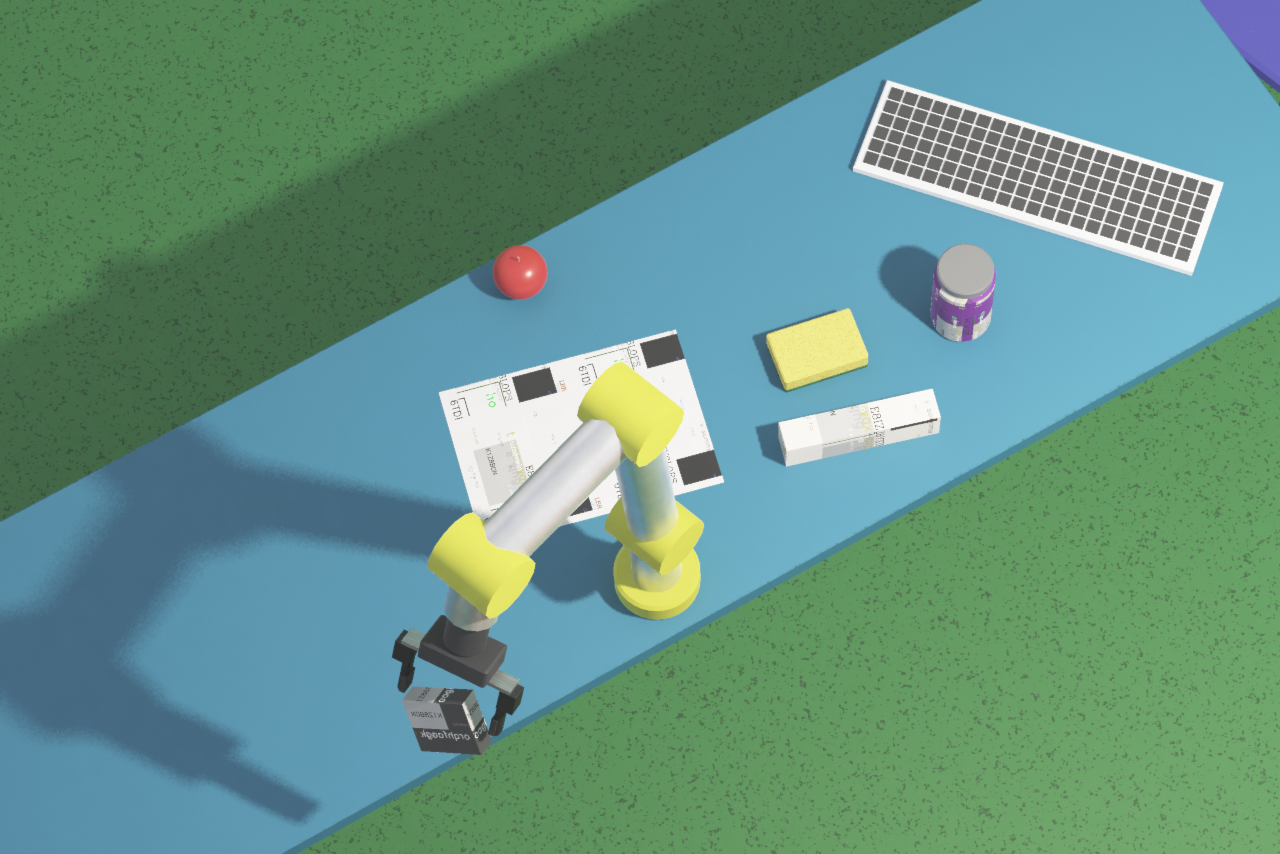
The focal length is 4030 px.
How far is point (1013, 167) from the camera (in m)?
4.947
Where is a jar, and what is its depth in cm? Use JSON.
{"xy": [963, 292], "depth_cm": 475.3}
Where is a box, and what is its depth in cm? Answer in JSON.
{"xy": [859, 427], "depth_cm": 477.6}
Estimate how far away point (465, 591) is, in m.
4.242
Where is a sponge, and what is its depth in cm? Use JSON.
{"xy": [817, 350], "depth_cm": 483.7}
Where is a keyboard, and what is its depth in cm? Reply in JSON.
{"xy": [1039, 177], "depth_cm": 494.0}
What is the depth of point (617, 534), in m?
4.591
